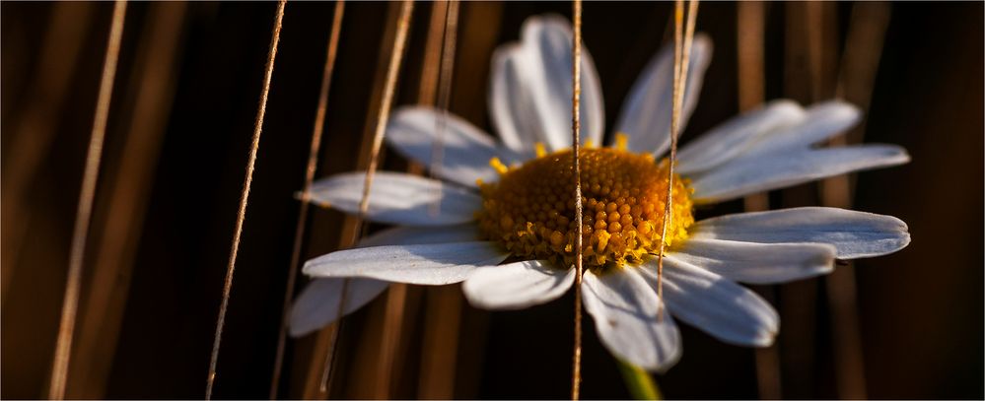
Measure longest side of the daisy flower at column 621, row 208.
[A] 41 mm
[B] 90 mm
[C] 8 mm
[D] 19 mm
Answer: [A] 41 mm
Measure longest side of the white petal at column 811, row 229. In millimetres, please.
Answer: 14 mm
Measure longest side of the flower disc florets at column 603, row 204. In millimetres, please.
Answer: 15 mm
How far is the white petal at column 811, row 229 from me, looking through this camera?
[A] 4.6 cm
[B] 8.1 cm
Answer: [B] 8.1 cm
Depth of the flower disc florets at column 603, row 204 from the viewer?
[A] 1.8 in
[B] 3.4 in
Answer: [B] 3.4 in
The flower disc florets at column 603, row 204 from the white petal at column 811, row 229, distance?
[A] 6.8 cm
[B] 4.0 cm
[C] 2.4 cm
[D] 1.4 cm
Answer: [D] 1.4 cm
